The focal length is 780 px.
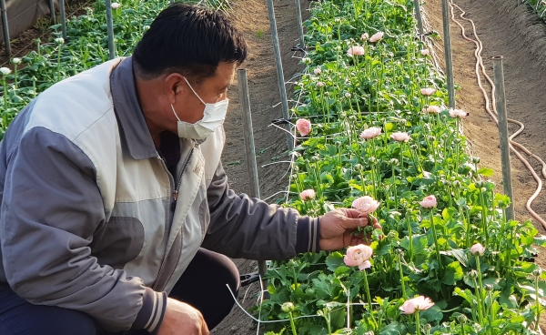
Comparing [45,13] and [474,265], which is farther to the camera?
[45,13]

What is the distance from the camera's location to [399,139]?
3.21 meters

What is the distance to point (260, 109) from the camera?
282 inches

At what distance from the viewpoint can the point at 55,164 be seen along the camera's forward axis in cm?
223

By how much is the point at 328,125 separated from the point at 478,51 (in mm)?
4415

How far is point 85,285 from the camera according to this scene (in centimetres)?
229

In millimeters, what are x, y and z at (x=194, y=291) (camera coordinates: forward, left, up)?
(3051, 307, -484)

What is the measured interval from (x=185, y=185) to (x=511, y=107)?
16.3ft

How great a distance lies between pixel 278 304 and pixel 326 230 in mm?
337

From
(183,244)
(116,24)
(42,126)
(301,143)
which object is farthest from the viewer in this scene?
(116,24)

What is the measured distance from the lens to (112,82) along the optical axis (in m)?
2.49

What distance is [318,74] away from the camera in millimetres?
4980

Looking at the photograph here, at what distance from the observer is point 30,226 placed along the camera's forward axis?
7.14ft

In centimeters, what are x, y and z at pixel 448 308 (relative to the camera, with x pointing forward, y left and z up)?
(274, -61, -49)

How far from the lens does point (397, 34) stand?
265 inches

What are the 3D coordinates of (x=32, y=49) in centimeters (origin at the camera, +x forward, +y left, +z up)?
(813, 250, 122)

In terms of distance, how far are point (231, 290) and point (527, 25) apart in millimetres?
6704

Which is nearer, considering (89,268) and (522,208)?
(89,268)

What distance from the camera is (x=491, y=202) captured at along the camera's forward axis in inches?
124

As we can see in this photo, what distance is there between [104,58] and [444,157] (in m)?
3.89

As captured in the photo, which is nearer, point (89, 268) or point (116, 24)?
point (89, 268)

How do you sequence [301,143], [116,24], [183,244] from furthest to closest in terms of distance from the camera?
1. [116,24]
2. [301,143]
3. [183,244]

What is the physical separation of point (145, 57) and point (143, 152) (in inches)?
11.7
